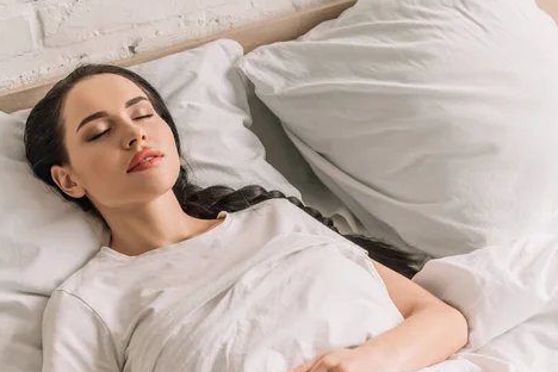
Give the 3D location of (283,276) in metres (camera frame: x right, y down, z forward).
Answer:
(0.01, 0.12, 1.04)

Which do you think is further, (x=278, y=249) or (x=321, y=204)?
(x=321, y=204)

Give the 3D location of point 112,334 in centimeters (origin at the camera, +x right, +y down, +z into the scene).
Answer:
(-21, 19, 100)

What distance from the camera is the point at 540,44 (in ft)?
4.60

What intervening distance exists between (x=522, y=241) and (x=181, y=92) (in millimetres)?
589

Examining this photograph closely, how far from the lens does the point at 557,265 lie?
43.4 inches

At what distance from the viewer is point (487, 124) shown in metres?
1.31

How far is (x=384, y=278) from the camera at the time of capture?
3.74 feet

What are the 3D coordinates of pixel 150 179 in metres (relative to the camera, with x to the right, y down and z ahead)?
(-0.17, -0.01, 1.06)

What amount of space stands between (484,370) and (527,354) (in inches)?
2.9

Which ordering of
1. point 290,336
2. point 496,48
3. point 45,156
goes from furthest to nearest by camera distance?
1. point 496,48
2. point 45,156
3. point 290,336

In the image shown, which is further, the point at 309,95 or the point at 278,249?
the point at 309,95

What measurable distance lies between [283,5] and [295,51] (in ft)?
0.63

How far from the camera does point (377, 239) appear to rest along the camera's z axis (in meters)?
1.37

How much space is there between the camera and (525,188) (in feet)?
4.25

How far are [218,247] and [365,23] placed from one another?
553mm

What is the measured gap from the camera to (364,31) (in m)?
1.44

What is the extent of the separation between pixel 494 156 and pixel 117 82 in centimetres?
61

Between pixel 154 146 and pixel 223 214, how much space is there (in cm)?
17

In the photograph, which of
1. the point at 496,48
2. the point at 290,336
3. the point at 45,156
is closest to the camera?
the point at 290,336

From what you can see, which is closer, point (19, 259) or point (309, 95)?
point (19, 259)

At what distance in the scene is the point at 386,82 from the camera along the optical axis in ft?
4.46

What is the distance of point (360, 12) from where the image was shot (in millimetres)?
1480
